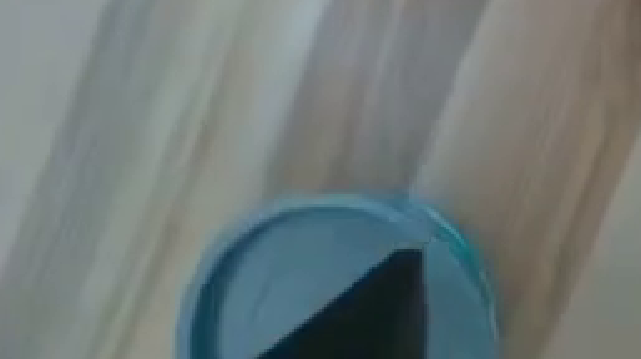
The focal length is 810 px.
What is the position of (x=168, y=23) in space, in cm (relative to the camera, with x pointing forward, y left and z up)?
(21.5, 3.8, 4.0)

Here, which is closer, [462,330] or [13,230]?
[462,330]

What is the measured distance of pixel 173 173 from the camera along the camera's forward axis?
21.6 centimetres

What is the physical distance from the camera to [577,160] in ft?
0.60

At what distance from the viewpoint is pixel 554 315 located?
186 mm

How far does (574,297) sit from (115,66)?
0.427ft

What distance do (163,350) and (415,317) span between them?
140 mm

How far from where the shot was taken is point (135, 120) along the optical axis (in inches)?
8.60

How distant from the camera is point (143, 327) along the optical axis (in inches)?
8.69

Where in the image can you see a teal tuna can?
(270, 285)

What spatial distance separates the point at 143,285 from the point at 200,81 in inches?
2.16

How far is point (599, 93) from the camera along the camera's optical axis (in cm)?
18.1

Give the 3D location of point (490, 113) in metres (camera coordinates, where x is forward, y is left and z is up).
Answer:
(0.190, -0.041, 0.016)

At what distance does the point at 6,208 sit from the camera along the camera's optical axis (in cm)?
23.1

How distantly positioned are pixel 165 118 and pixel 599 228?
0.368ft

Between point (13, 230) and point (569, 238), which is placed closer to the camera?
point (569, 238)

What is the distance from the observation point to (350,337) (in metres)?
0.08
